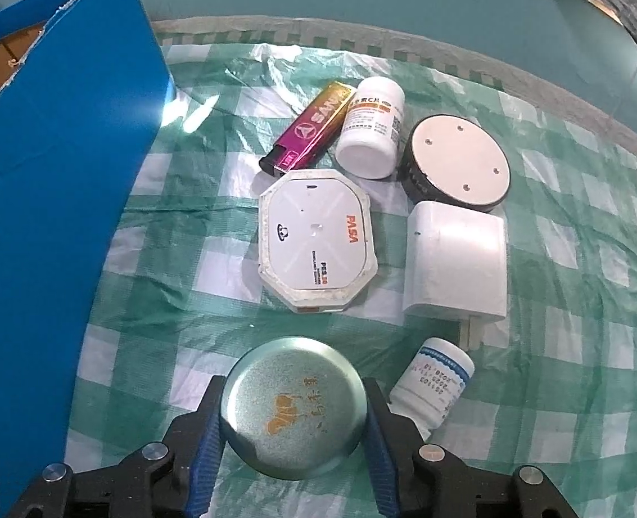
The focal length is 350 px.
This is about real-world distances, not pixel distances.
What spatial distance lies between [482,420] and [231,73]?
0.26 metres

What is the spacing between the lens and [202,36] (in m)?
0.67

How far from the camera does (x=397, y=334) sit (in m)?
0.16

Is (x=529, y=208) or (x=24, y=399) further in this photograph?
(x=529, y=208)

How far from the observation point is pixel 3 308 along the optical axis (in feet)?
0.28

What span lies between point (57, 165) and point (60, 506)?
0.414 ft

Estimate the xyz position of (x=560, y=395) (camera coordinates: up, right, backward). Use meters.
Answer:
(-0.072, 0.141, -0.151)

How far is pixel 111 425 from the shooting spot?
0.14 metres

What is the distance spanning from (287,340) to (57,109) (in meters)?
0.13

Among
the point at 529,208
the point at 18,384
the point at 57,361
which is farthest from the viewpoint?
the point at 529,208

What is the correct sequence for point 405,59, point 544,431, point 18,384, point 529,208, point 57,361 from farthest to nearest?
point 405,59
point 529,208
point 544,431
point 57,361
point 18,384

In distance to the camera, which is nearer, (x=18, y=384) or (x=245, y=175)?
(x=18, y=384)

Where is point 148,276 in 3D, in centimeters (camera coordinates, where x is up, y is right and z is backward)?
(-0.7, -8.7, -16.3)

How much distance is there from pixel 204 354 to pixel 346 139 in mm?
124

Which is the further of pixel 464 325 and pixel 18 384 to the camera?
pixel 464 325

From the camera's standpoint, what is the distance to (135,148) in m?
0.17

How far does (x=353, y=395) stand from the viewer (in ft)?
0.29

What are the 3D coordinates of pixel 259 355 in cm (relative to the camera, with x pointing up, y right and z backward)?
(-2.7, -1.7, -9.4)

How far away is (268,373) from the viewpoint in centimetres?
9.1

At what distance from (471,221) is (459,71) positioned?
707mm

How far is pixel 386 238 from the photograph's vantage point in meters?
0.18

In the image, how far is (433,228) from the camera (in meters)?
0.15

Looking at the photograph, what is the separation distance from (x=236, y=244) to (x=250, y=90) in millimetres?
110
